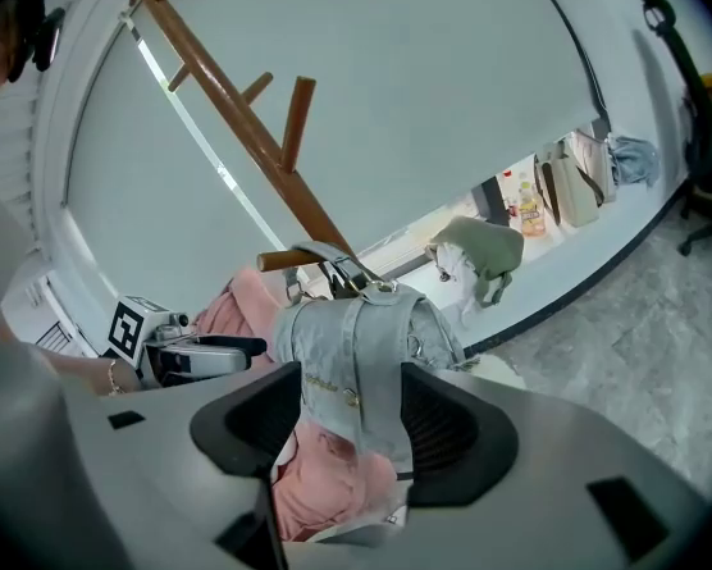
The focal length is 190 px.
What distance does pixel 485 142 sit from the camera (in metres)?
0.51

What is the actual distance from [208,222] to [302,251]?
829 millimetres

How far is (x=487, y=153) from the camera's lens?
0.53 meters

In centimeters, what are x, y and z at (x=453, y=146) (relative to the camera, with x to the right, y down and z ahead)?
(34.0, -46.5, 52.7)

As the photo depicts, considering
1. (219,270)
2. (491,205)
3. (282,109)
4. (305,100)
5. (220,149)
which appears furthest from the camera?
(219,270)

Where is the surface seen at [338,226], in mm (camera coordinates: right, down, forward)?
(-65, -221, 701)

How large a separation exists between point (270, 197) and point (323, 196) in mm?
205

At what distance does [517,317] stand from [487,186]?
0.53 metres

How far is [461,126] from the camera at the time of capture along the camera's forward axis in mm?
484

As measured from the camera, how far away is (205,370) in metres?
0.17

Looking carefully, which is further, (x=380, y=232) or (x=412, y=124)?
(x=380, y=232)

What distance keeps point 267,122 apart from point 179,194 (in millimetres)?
528

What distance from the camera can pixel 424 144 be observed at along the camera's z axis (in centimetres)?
53.1

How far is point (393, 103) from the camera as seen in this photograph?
46.1 cm

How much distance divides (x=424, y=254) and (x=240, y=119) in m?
0.83

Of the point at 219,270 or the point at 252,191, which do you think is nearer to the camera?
the point at 252,191

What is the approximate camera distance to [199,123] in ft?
1.52

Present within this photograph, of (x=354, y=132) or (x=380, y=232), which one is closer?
(x=354, y=132)

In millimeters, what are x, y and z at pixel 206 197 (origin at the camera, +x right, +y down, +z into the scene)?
(-626, -355, 635)

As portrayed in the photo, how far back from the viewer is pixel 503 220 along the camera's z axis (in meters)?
0.69

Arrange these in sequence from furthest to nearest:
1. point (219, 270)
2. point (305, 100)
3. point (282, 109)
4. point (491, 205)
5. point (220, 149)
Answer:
point (219, 270) > point (491, 205) > point (220, 149) > point (282, 109) > point (305, 100)

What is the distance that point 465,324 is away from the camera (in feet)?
2.08

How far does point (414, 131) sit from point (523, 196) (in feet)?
1.50
